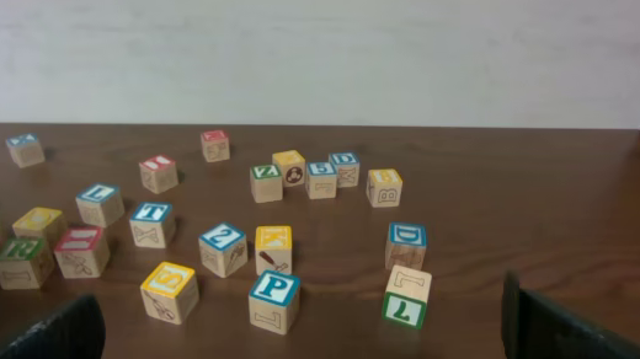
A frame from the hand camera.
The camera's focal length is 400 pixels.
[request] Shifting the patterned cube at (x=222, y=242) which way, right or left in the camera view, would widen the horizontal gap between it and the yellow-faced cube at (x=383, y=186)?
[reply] left
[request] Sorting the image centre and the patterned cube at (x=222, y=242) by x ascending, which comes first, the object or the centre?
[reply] the object
